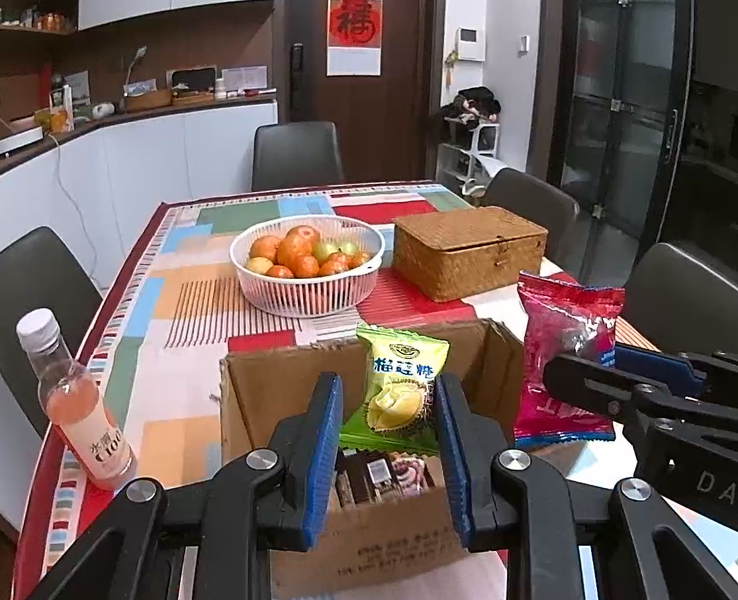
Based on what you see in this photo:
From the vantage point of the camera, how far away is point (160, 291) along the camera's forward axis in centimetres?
67.4

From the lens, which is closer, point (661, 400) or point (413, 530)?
point (661, 400)

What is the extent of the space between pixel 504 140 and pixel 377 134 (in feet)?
2.63

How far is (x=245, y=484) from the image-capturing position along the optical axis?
73mm

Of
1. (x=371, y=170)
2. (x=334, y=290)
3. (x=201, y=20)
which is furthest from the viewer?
(x=371, y=170)

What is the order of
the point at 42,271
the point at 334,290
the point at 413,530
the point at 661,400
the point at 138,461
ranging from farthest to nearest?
the point at 42,271 → the point at 334,290 → the point at 138,461 → the point at 413,530 → the point at 661,400

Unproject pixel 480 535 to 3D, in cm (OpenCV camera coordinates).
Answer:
(2.1, 4.6, 6.7)

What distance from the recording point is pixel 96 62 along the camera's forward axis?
5.131 feet

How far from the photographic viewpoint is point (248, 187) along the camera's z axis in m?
1.94

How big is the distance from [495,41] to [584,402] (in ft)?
8.22

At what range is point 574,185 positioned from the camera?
5.901 ft

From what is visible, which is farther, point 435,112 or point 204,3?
point 435,112

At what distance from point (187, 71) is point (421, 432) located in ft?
7.42

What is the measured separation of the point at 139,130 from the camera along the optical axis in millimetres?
1625

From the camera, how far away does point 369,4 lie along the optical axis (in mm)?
1984

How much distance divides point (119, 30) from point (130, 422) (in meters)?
2.19

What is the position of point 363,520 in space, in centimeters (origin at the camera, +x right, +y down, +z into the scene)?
(-0.4, 12.1, 20.1)

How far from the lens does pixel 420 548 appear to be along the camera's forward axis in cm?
24.8

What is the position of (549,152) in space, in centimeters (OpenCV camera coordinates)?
(93.3, -75.8, 186.1)

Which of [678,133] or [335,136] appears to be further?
[335,136]

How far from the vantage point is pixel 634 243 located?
147.4 centimetres

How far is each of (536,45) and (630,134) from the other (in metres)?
0.71

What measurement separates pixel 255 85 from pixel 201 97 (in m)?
0.31
